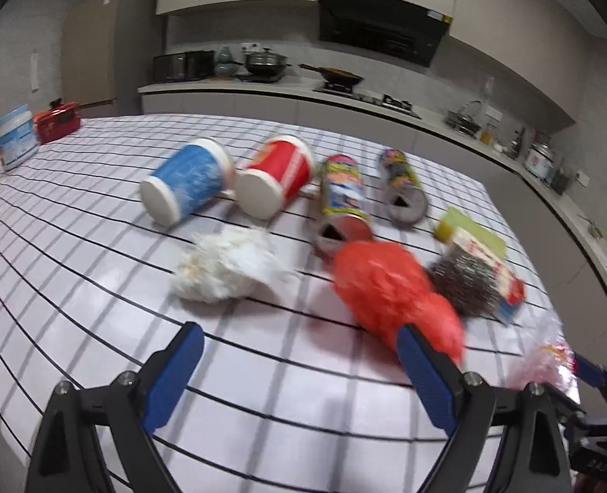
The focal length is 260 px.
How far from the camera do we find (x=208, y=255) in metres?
0.160

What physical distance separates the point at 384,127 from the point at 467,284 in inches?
58.87

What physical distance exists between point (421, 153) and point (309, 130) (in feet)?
4.114

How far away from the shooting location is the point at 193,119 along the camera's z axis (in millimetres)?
504

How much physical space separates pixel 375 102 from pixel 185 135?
1445 mm

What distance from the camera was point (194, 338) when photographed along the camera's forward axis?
9.8 cm

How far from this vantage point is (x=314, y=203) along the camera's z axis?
287 millimetres

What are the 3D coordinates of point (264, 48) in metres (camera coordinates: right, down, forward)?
(-0.304, -1.605, 1.606)

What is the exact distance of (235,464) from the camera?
9.5 centimetres

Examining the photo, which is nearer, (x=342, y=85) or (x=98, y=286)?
(x=98, y=286)

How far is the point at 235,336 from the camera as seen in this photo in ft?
0.510

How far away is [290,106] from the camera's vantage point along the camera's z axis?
1.439 m

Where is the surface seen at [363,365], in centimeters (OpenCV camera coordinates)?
(3.9, 7.7, 15.2)

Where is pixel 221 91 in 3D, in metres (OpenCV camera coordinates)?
(-0.542, -1.047, 1.445)

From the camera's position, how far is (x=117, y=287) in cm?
16.3

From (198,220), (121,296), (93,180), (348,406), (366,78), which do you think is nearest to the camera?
(348,406)

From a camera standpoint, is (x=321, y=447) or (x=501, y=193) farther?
(x=501, y=193)

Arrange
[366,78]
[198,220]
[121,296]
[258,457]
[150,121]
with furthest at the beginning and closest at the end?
1. [366,78]
2. [150,121]
3. [198,220]
4. [121,296]
5. [258,457]

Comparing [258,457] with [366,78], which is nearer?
[258,457]

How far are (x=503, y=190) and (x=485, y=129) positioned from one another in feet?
1.707

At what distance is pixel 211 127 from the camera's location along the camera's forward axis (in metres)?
0.464

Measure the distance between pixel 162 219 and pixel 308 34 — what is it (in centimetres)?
207.7

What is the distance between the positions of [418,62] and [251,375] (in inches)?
85.05
